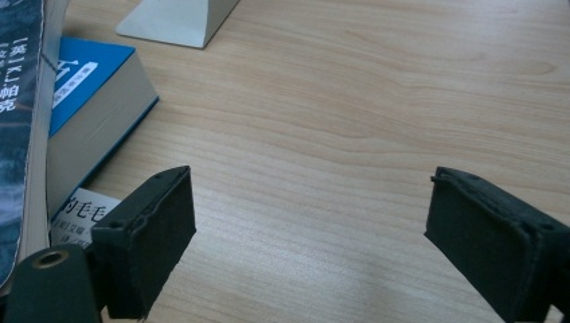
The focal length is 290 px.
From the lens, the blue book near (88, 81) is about 15 cm away.
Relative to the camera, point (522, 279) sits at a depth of 6 cm.
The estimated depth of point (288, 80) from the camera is 20 cm.
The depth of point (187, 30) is 23 cm.
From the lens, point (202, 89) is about 20 cm away.
